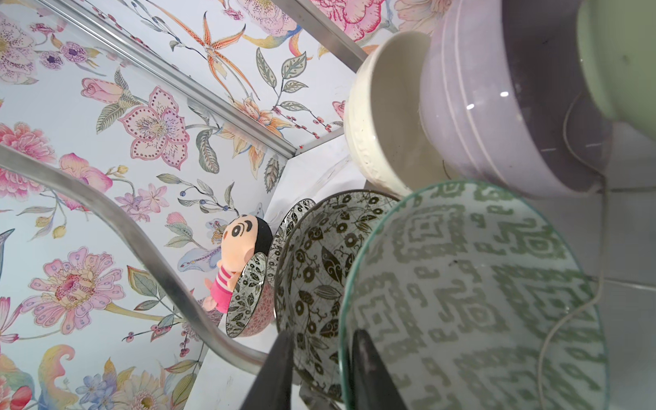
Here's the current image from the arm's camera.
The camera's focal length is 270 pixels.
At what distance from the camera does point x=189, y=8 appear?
433 mm
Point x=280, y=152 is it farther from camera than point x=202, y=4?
yep
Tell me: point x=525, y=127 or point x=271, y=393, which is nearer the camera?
point x=271, y=393
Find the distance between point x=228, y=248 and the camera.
503 mm
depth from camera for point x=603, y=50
93 mm
